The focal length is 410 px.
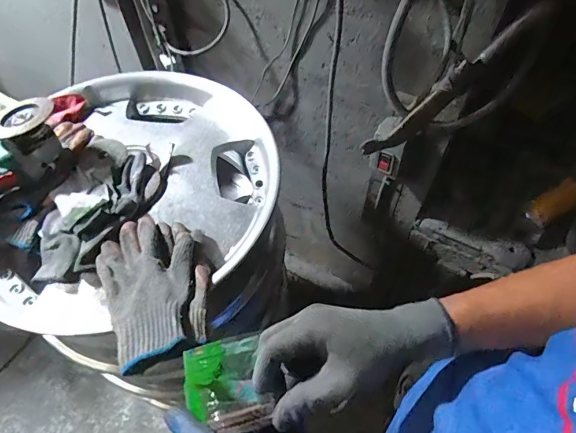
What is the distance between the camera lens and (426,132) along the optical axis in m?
0.68

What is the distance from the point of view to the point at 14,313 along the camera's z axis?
1.779 ft

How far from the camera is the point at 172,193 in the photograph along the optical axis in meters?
0.65

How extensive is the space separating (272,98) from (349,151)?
20.5 cm

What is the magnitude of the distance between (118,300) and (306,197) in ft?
2.18

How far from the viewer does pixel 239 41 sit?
82.2cm

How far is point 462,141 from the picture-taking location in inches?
31.36

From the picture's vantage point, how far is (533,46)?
1.731 ft

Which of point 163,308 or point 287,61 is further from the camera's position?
point 287,61

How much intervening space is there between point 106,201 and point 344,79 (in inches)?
18.30

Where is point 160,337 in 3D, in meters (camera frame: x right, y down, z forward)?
(-0.148, 0.141, 0.481)

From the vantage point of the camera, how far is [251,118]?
72.7 centimetres

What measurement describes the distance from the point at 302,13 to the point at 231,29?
0.17 metres

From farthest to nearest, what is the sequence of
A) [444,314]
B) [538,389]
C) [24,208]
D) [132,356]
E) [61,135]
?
1. [61,135]
2. [24,208]
3. [132,356]
4. [444,314]
5. [538,389]

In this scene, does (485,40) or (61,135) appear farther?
(61,135)

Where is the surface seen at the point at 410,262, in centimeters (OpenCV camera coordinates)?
(31.1, 11.6, 105.0)

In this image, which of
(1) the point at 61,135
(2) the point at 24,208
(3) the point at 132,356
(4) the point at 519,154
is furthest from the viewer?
(4) the point at 519,154

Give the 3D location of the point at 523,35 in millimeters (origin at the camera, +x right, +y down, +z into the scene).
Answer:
(290, -222, 510)

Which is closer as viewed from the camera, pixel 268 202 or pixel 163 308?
pixel 163 308

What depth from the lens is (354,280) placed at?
130.7cm

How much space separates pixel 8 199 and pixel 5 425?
0.92 metres

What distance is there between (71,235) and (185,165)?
0.20 meters

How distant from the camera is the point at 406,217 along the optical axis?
881mm
